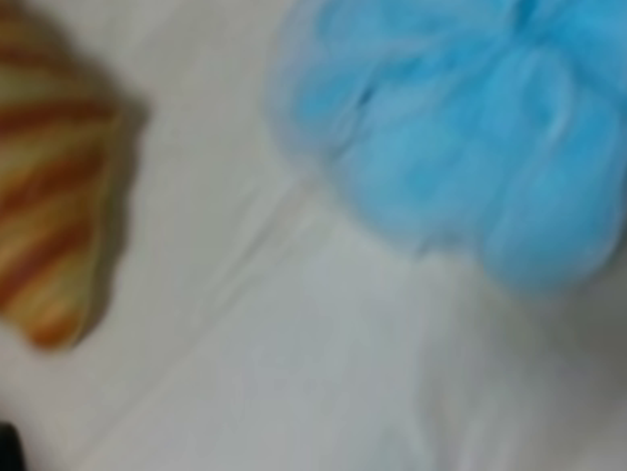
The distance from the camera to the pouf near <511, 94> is 283 mm.
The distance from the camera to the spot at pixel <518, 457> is 341 mm.
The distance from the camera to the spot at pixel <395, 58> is 298 mm.
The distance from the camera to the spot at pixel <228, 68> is 386 mm.
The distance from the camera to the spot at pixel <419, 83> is 294 mm.
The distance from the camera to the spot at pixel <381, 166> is 305 mm.
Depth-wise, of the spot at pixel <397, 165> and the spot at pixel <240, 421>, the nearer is the spot at pixel <397, 165>.
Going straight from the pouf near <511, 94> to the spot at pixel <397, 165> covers 42 mm.
